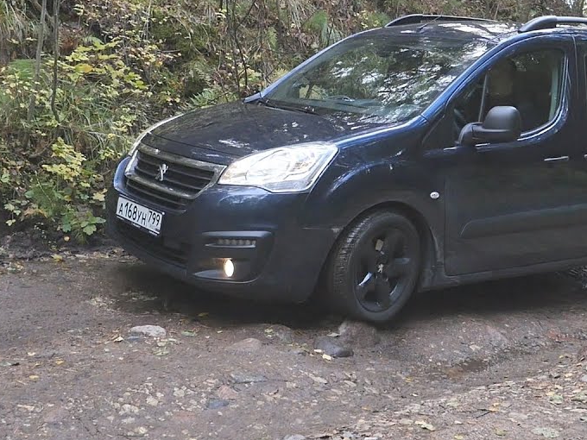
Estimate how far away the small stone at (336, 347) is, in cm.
451.2
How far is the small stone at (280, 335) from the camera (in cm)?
462.9
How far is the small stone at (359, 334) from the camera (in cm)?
474.6
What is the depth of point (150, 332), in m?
4.527
